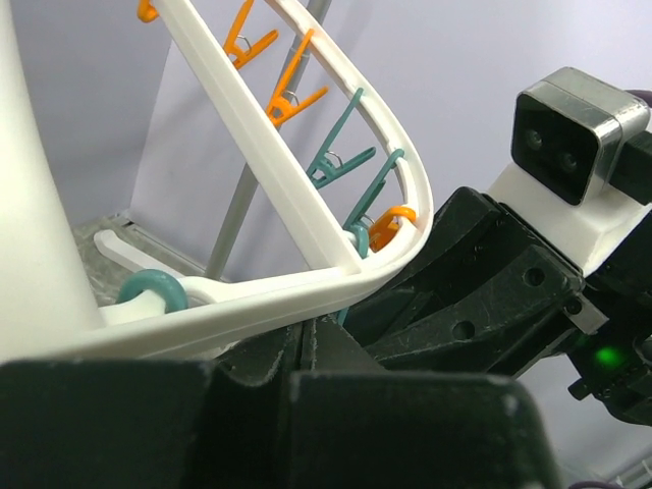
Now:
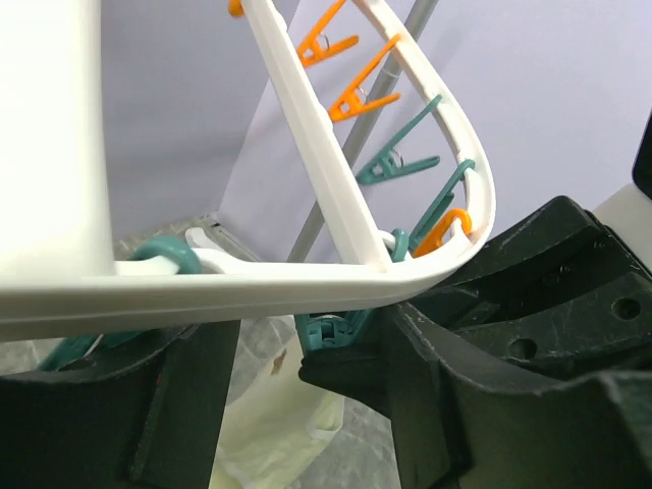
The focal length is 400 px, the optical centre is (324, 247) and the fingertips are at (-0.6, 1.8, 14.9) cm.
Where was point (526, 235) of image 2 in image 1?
[442, 228]
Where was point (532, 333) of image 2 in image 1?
[467, 315]
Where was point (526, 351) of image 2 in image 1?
[466, 332]
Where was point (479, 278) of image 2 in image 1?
[412, 276]
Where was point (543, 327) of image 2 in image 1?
[475, 307]
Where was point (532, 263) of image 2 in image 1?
[452, 251]
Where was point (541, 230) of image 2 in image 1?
[453, 221]
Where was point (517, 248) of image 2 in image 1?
[437, 240]
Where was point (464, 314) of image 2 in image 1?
[404, 309]
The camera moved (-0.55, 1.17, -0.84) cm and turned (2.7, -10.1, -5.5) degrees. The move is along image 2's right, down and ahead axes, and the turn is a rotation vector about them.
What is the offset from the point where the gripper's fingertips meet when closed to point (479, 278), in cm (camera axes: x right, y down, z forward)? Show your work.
Match in image 1: (412, 276)
Lens distortion: small
Corrected for the turn = (412, 276) rotated by (-2.7, 10.1, 5.5) degrees = (486, 310)
Parallax in y = 310 - 278 = 32 px
Pixels from centre = 310 - 247 = 63 px
Depth = (focal length * move down - pixels from centre * move ahead) / parallax = (400 * 1.17 - 63 * (-0.84)) / 32 = (468 - (-52.92)) / 32 = 520.92 / 32 = 16.3 cm
Right of the camera = (x - centre x) * depth / focal length = (479 - 324) * 16.3 / 400 = 6.3 cm
Down from the camera = (y - centre y) * depth / focal length = (278 - 247) * 16.3 / 400 = 1.3 cm
Offset = (right, down, depth) - fingertips = (6.3, 1.3, 16.3) - (-0.6, 1.8, 14.9) = (6.9, -0.5, 1.4) cm
Between the fingers? no
